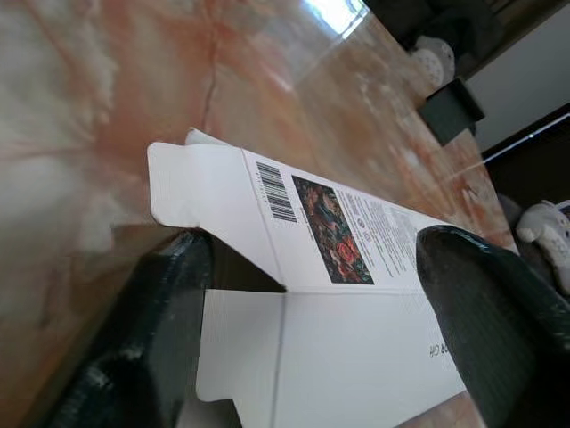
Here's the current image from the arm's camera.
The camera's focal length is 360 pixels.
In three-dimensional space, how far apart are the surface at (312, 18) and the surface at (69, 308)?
38.5 cm.
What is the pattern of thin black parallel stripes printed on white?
It is a barcode.
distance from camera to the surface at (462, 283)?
8.1 cm.
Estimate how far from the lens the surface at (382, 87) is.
44.5 cm.
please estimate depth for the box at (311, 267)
11.9 cm.
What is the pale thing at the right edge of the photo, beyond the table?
It looks like a stuffed toy
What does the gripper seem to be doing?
It seems to be reaching for or handling an open white carton on a table.
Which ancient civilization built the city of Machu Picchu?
The Inca
